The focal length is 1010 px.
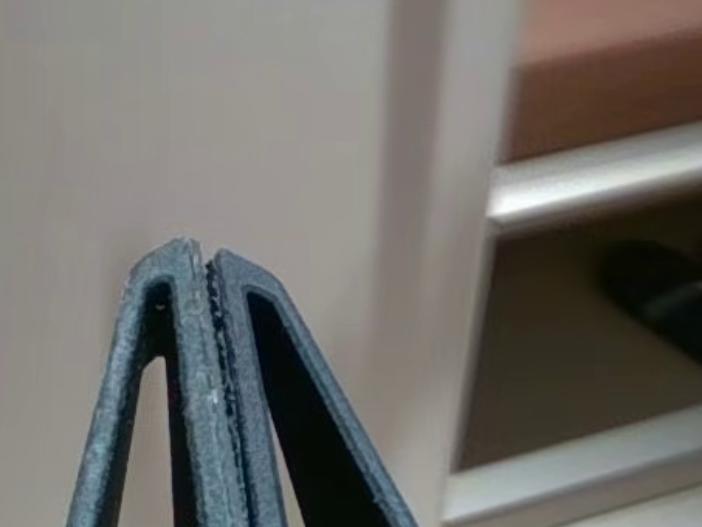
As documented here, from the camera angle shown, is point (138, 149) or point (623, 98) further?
point (623, 98)

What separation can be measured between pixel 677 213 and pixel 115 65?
1.05 m

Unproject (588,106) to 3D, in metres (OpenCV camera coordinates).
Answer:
(0.173, -0.119, 0.841)

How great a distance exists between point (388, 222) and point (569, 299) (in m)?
0.70

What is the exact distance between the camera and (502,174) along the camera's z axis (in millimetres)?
833

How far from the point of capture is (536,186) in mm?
825

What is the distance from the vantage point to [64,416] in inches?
22.76

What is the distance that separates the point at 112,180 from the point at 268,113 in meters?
0.09

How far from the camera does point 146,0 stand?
0.47 meters

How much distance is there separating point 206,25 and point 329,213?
0.15m

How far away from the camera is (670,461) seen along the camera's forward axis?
1117mm

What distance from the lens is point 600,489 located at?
1.10m

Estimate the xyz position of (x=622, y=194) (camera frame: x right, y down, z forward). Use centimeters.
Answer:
(19.6, -5.0, 83.1)

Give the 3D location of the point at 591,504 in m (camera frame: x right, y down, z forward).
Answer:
(0.238, 0.252, 1.107)

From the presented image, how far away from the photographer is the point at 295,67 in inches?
20.76

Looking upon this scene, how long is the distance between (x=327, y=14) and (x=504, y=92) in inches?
5.16

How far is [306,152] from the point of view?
561 millimetres

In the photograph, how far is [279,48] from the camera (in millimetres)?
516

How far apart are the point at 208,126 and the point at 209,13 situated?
60mm
